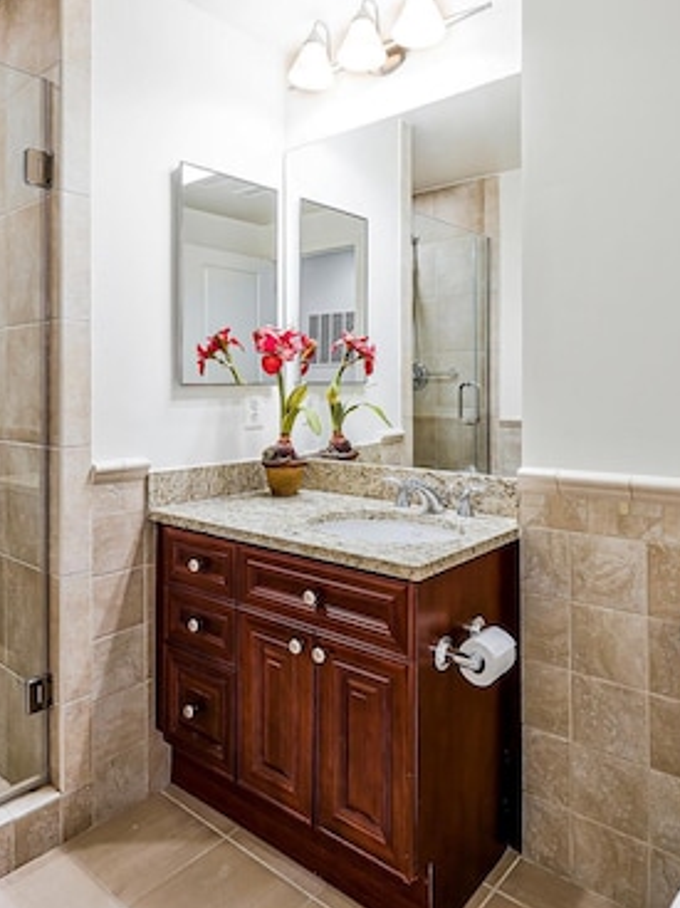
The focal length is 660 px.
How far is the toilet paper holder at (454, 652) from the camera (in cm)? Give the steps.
Opposite edges: (476, 616), (476, 669)
Physical size ≈ 11.3 cm
Size in pixels = 669 - 616 = 53 px
Depth = focal length * physical size / size in pixels = 660 * 11.3 / 53 = 140.7 cm
